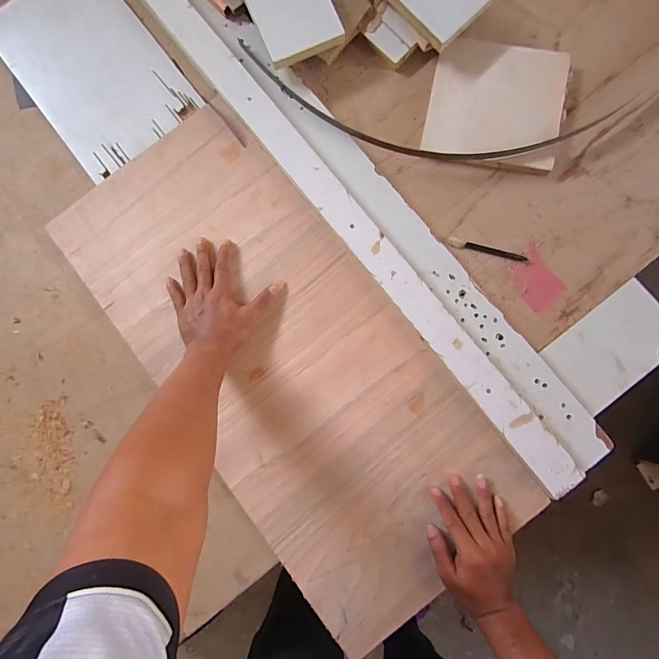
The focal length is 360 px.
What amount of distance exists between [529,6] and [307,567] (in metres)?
0.932

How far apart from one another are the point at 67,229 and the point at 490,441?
72.7 cm

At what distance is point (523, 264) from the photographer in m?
0.549

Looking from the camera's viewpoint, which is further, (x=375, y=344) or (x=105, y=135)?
(x=105, y=135)

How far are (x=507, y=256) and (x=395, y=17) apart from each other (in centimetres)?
41.8

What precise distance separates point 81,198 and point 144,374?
0.308m

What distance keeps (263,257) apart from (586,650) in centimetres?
161.7

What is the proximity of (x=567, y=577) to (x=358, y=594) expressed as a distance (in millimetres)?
1109

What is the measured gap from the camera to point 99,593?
202 millimetres

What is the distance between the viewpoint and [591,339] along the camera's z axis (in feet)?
1.749

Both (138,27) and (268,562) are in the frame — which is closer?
(268,562)

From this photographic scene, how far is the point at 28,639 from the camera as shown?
0.607 ft

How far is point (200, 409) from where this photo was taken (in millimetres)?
378

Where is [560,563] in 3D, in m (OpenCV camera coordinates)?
(0.765, 0.777, 1.190)

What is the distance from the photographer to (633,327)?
534 millimetres

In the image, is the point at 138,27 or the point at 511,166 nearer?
the point at 511,166

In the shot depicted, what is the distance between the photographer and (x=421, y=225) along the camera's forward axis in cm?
54.2

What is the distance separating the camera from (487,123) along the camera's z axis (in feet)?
1.792

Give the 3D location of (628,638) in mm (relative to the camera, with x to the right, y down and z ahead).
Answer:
(984, 1019, 1182)

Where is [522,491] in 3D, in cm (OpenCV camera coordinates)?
(27.1, 22.8, 50.3)

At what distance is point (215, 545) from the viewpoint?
1.699 ft
